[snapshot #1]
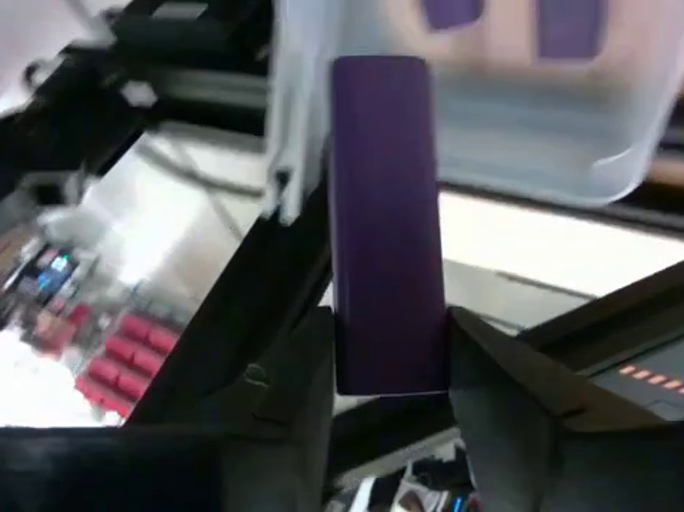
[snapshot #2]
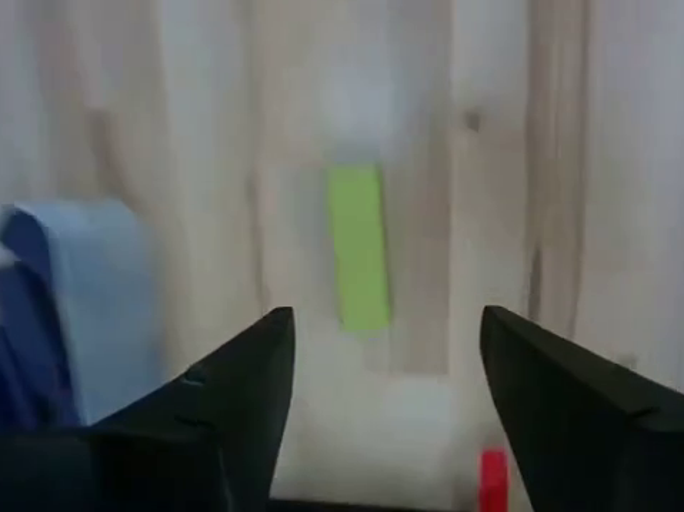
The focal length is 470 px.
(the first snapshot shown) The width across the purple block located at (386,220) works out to 0.024 m.
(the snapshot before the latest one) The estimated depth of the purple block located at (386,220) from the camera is 0.104 m.
